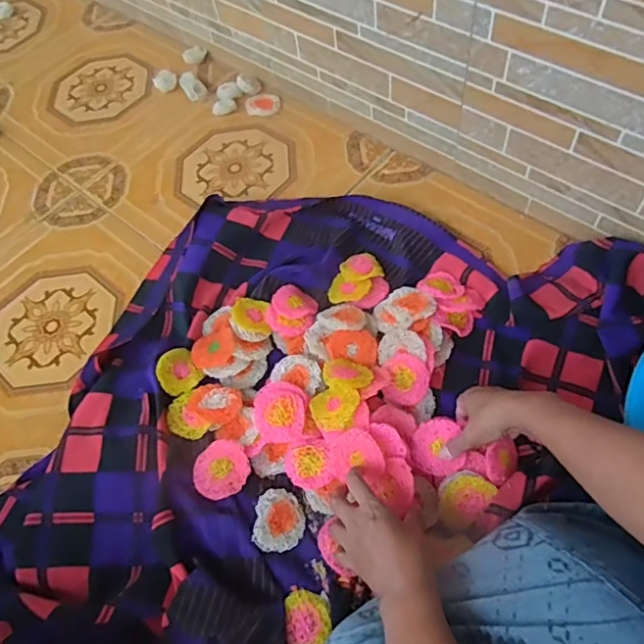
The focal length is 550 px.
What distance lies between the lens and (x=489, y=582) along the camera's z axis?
0.490m

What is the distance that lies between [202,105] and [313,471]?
0.716 m

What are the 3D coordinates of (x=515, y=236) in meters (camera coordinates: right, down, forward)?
(0.286, -0.126, 0.801)

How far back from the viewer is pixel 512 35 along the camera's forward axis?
0.632 meters

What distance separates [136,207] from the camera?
2.999 ft

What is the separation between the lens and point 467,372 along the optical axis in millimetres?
696

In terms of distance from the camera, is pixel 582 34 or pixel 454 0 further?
pixel 454 0

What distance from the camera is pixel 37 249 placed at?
0.898 m

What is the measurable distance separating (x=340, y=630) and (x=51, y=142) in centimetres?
94.8

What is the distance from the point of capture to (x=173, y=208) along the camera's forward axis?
90.9 cm

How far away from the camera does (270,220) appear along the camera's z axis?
842mm

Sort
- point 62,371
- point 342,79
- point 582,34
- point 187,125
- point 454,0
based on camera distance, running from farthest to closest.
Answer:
point 187,125 → point 342,79 → point 62,371 → point 454,0 → point 582,34

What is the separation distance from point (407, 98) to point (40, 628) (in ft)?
2.685

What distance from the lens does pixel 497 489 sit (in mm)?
595

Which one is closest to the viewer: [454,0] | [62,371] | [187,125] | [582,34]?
[582,34]

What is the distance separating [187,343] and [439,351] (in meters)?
0.340

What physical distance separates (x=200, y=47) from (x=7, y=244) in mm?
521

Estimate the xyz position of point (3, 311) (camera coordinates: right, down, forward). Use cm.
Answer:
(-48.4, -1.6, 83.8)

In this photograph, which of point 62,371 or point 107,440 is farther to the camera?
point 62,371

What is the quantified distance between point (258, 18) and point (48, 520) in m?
0.812

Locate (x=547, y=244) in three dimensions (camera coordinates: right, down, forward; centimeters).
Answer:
(32.8, -11.2, 78.6)

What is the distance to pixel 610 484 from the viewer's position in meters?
0.419

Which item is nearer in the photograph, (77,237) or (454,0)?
(454,0)
